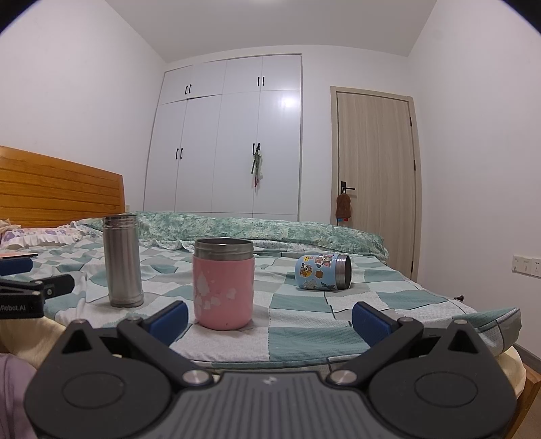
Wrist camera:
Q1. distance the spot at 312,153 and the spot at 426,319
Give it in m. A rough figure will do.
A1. Roughly 2.3 m.

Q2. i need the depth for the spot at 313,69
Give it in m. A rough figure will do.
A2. Roughly 2.3 m.

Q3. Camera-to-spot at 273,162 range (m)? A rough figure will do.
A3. Roughly 2.4 m.

